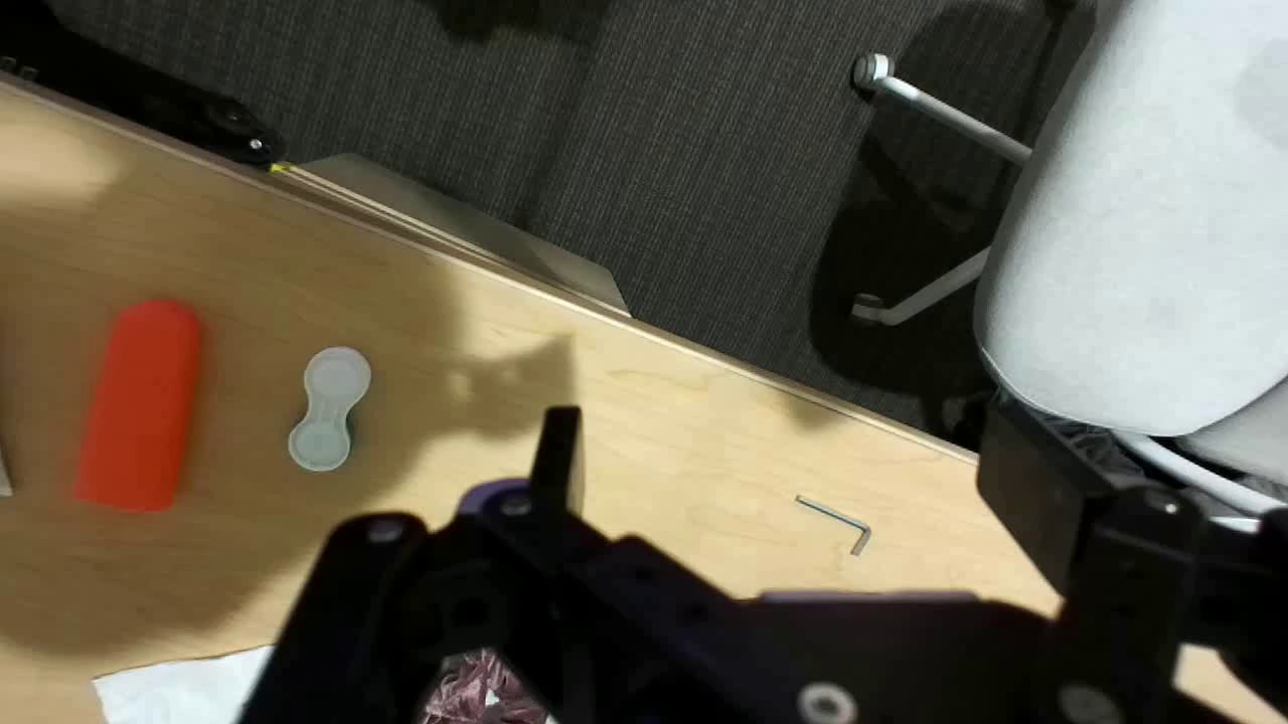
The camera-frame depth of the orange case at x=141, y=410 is 35.3 cm.
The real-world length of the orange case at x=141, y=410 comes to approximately 10.6 cm.
